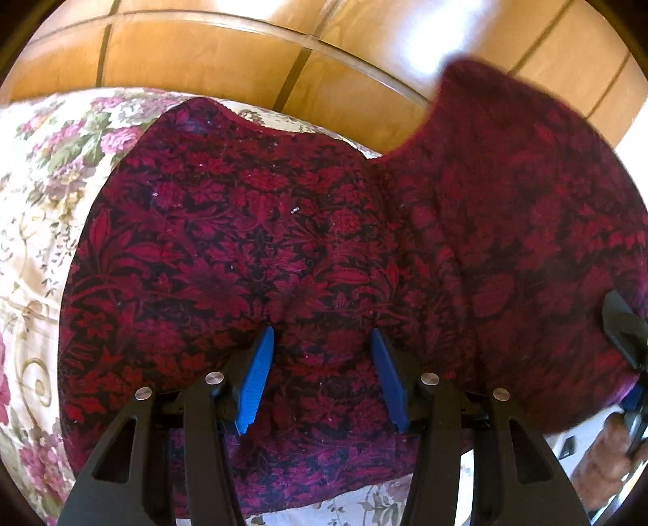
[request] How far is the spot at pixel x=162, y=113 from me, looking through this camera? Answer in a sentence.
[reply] The spot at pixel x=162, y=113 sits about 22.3 centimetres away.
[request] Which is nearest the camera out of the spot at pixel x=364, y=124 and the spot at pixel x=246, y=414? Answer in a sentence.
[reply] That would be the spot at pixel x=246, y=414.
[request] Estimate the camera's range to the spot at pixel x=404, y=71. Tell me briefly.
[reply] Approximately 35.1 centimetres.
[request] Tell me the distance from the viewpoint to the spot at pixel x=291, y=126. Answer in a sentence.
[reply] I'd say 33.6 centimetres.
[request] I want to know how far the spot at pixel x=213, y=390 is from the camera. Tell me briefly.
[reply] Roughly 6.8 centimetres.
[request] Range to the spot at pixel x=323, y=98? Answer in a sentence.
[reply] It's 39.7 centimetres away.
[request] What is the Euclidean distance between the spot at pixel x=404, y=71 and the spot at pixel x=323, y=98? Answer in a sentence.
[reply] My estimate is 17.4 centimetres.
